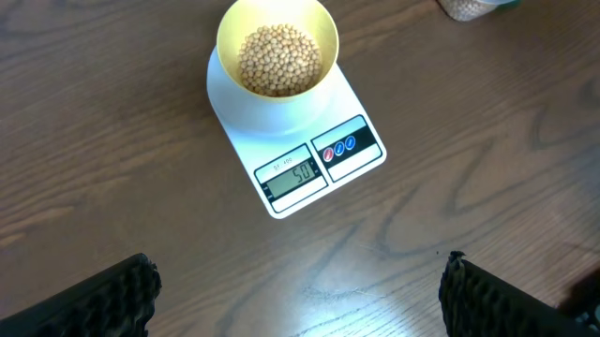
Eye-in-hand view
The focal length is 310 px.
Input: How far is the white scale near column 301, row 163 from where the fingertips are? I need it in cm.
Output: 25.0 cm
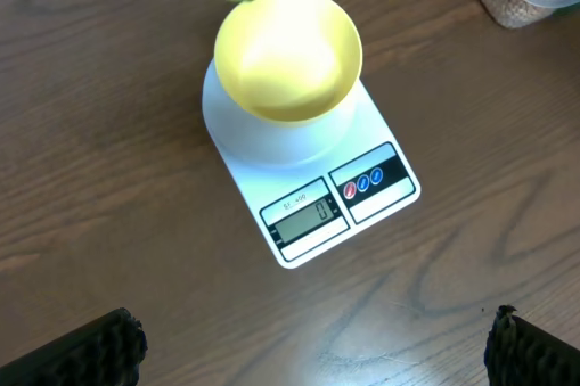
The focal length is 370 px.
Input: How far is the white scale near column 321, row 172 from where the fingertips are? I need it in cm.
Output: 25.8 cm
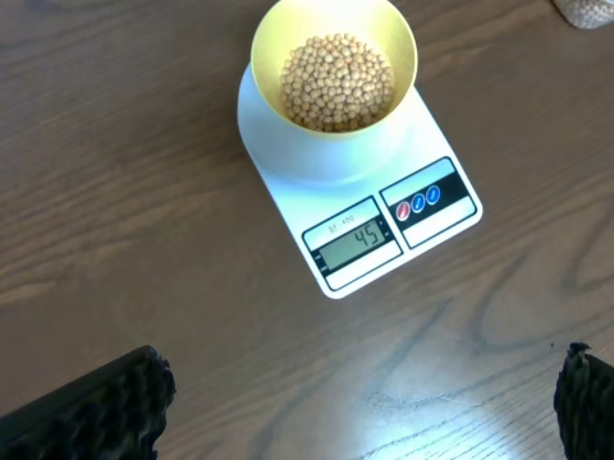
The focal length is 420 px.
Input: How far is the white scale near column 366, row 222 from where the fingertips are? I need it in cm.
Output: 25.0 cm
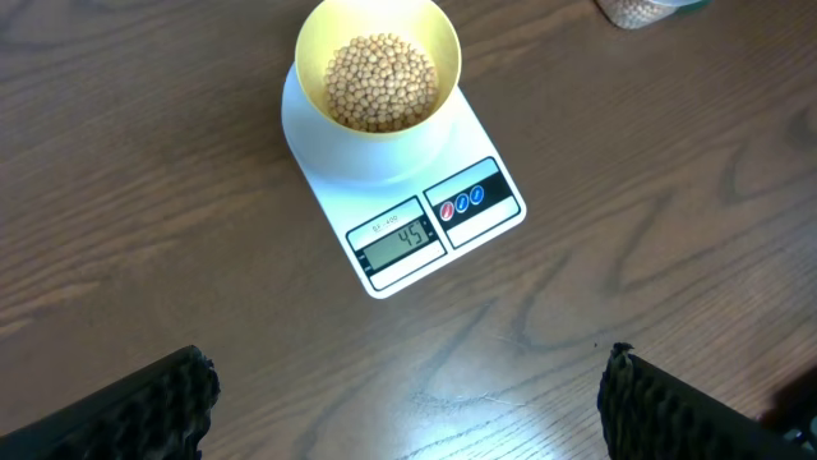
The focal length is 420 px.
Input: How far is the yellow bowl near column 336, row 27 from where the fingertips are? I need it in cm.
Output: 30.4 cm
